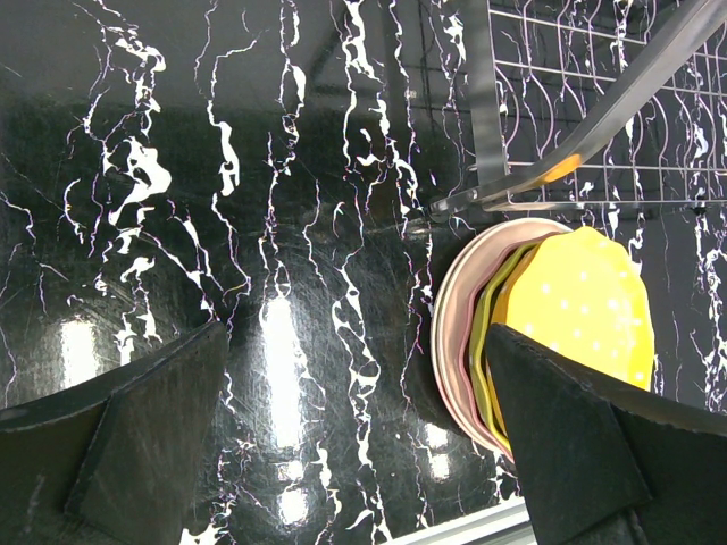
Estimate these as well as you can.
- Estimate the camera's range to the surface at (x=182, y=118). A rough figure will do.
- ~30cm
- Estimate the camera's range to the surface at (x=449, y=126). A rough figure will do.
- ~39cm
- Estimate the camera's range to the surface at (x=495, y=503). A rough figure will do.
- ~39cm
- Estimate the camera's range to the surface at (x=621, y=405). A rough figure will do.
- ~8cm
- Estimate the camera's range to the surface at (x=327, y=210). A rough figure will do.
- ~34cm
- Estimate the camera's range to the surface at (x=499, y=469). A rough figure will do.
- ~39cm
